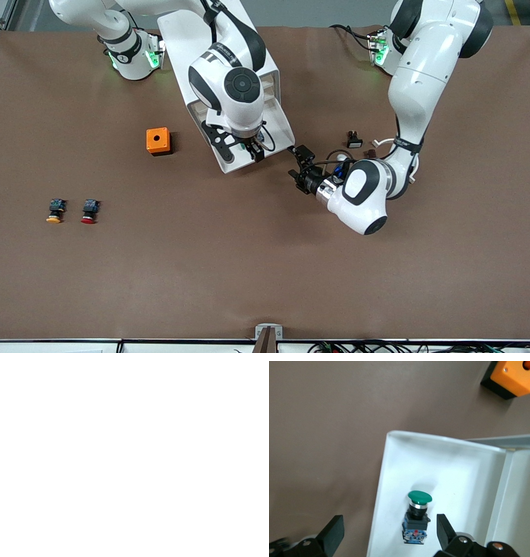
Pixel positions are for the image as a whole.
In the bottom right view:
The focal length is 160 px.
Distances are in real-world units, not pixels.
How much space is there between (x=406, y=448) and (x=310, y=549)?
0.190m

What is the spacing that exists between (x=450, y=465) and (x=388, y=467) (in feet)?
0.349

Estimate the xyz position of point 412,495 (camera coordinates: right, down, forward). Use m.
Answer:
(0.018, 0.057, 0.248)

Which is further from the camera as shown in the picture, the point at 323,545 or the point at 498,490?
the point at 498,490

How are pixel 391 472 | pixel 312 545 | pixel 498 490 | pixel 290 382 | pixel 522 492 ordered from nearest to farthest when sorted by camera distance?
1. pixel 312 545
2. pixel 522 492
3. pixel 498 490
4. pixel 391 472
5. pixel 290 382

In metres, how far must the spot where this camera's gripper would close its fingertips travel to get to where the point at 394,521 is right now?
0.115

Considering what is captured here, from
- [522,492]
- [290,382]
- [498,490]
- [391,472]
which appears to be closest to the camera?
[522,492]

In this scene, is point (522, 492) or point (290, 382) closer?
point (522, 492)

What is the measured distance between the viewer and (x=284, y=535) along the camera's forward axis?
33.2 cm

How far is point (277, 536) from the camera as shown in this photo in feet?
1.083

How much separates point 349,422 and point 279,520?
0.822 ft

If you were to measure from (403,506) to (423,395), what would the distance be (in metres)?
0.228

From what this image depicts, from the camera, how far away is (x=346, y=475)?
1.087 ft

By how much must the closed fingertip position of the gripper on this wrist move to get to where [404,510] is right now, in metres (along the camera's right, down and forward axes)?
(0.018, 0.027, 0.107)

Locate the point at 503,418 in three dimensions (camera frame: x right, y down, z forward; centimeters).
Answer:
(23.7, -9.5, 36.0)

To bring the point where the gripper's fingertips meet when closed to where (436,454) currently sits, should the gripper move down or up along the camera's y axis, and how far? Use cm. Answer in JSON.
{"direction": "up", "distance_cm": 6.9}

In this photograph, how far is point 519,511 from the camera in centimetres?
19.0

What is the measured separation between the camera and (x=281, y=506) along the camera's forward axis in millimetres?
322

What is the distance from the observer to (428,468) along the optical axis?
0.881ft

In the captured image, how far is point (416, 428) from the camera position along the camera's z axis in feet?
1.109

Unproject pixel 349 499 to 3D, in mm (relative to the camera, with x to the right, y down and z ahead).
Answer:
(-110, 85, 339)

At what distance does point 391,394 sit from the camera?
1.056 ft

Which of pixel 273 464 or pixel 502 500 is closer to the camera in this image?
pixel 502 500

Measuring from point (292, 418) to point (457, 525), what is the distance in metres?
0.375

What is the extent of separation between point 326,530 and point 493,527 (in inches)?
8.29

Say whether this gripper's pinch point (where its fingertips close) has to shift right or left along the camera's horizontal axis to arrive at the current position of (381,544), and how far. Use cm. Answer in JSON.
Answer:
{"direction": "left", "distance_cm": 2.2}

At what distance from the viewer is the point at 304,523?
33.3 centimetres
